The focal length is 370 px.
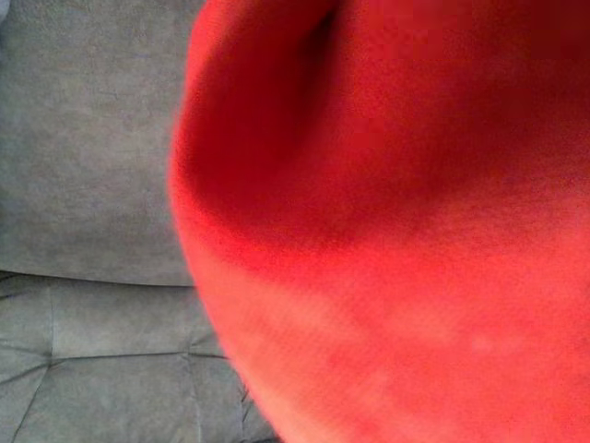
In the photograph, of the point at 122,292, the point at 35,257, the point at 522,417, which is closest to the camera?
the point at 522,417

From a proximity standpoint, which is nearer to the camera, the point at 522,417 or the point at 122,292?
the point at 522,417

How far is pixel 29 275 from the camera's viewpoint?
56.3 cm

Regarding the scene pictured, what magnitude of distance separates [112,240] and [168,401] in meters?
0.33

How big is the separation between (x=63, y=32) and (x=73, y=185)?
178 mm

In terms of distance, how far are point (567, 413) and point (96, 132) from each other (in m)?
0.41

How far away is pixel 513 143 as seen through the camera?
0.271 feet

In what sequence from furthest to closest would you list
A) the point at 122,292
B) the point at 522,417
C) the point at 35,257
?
the point at 122,292 > the point at 35,257 > the point at 522,417

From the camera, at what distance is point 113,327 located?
2.027ft

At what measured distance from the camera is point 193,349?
71.4 cm

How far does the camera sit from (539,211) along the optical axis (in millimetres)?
73

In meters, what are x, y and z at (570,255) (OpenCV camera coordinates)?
(0.051, 0.006, 0.067)

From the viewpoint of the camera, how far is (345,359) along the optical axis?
0.08m

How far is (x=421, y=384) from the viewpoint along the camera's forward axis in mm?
77

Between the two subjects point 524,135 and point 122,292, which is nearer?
point 524,135

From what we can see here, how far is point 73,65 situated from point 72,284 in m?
0.40

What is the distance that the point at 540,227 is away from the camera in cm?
7.1

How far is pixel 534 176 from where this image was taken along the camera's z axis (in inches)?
3.01

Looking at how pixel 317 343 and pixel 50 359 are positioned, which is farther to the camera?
pixel 50 359

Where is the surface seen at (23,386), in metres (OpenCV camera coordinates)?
(-0.405, 0.244, 0.536)

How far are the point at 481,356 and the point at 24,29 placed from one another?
379mm

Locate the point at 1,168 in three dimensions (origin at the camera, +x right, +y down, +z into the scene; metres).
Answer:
(-0.314, -0.056, 0.383)

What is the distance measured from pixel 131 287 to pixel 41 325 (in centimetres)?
13.9
